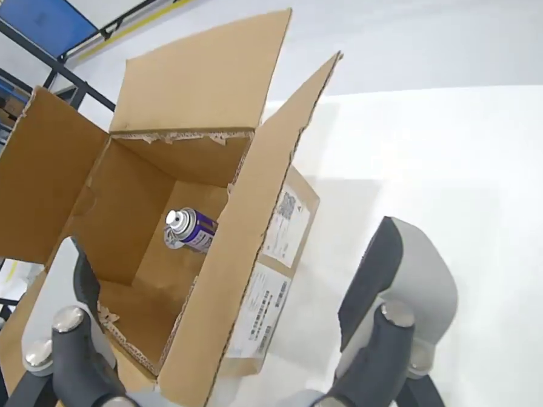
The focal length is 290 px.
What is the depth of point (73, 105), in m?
0.832
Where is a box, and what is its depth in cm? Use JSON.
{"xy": [186, 140], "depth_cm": 35.6}
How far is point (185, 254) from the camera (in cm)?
47.9
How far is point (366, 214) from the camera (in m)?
0.339
